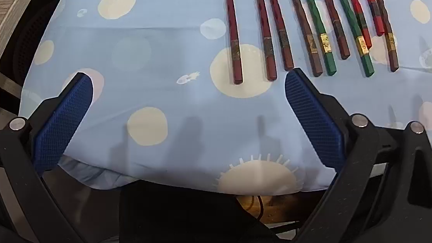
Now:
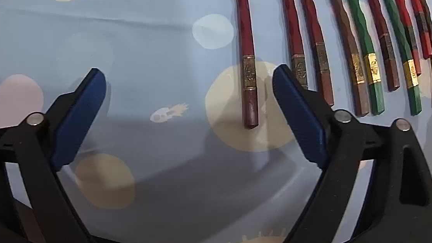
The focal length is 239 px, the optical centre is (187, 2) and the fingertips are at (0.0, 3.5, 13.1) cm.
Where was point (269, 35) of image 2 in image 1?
[249, 27]
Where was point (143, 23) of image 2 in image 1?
[168, 28]
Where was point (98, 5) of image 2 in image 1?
[137, 19]
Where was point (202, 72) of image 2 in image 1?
[206, 53]
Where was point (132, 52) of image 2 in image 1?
[163, 45]
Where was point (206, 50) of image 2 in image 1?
[209, 40]
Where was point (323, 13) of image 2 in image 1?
[286, 11]
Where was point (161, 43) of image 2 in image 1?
[180, 38]
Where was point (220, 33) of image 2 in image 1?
[218, 29]
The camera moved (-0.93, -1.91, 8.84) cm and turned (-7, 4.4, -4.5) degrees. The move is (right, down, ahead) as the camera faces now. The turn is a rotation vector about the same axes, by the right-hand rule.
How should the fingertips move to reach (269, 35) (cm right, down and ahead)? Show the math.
Same point in image 1: (249, 27)
Lens distortion: small
With the camera's turn undone = (249, 27) rotated by (7, -4.4, 4.5) degrees = (228, 2)
Shift in x = 228 - 269 = -41 px
Pixels from centre = 228 - 187 = 41 px
Depth = (focal length * move right - pixels from centre * move ahead) / shift = (239 * (-0.93) - 41 * 8.84) / (-41) = (-222.27 - 362.44) / (-41) = -584.71 / (-41) = 14.3 cm
Right of the camera ~ 5.1 cm
Down from the camera ~ 2.1 cm
From the fingertips = (right, down, depth) - fingertips = (5.1, 2.1, 14.3) - (0.0, 3.5, 13.1) = (5.1, -1.4, 1.2) cm
Would the fingertips close on that exact spot? no
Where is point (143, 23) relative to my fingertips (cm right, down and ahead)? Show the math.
Same point in image 1: (168, 28)
Lens distortion: small
With the camera's turn undone = (168, 28) rotated by (7, -4.4, 4.5) degrees = (149, -3)
Shift in y = -3 - 23 = -26 px
Pixels from centre = -3 - 2 = -5 px
Depth = (focal length * move down - pixels from centre * move ahead) / shift = (239 * (-1.91) - (-5) * 8.84) / (-26) = (-456.49 - (-44.2)) / (-26) = -412.29 / (-26) = 15.9 cm
Right of the camera = (x - centre x) * depth / focal length = (143 - 187) * 15.9 / 239 = -2.9 cm
Down from the camera = (y - centre y) * depth / focal length = (23 - 2) * 15.9 / 239 = 1.4 cm
From the fingertips = (right, down, depth) - fingertips = (-2.9, 1.4, 15.9) - (0.0, 3.5, 13.1) = (-2.9, -2.1, 2.8) cm
Would the fingertips close on that exact spot? no
